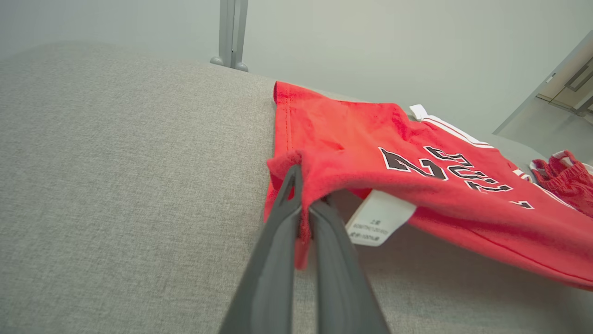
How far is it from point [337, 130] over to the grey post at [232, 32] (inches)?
About 19.4 inches, straight-line.

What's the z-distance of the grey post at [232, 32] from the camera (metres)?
Maybe 0.586 metres.

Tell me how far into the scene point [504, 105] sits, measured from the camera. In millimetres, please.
Close to 725 millimetres.

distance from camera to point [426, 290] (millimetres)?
Depth: 173 millimetres.

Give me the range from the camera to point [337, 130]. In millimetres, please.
Maybe 263 millimetres.

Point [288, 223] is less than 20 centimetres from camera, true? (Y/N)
Y.

